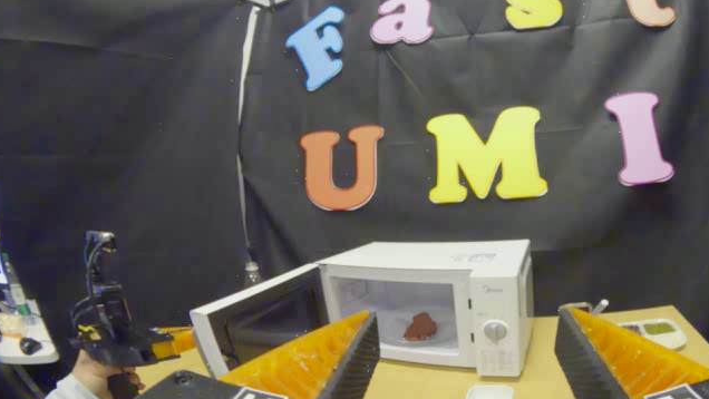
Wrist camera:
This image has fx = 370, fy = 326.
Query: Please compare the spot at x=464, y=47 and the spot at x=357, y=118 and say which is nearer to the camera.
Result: spot at x=464, y=47
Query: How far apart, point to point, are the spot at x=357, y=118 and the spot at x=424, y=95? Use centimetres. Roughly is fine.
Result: 24
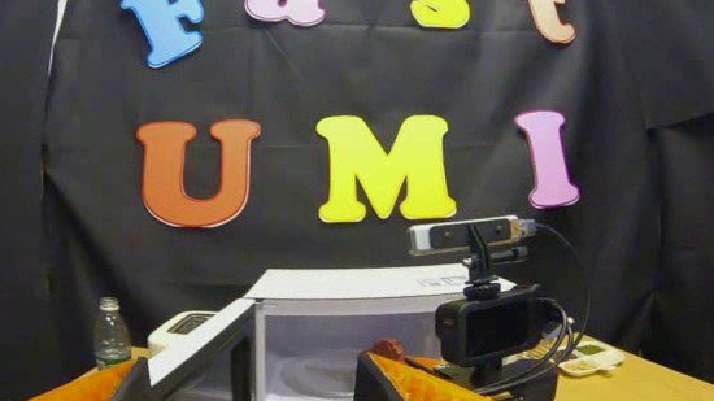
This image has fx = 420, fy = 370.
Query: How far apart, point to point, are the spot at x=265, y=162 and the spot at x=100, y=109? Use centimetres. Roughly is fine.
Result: 46
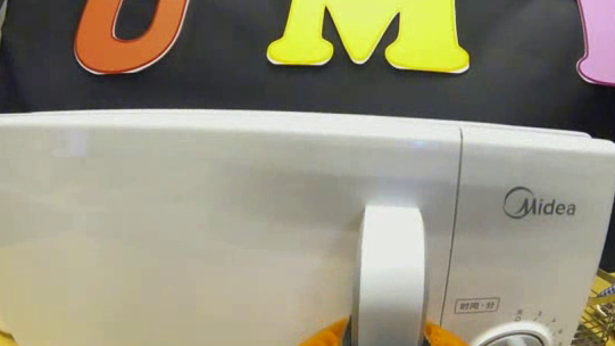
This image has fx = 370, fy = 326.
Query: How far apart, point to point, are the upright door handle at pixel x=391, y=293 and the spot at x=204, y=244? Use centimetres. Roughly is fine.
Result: 8
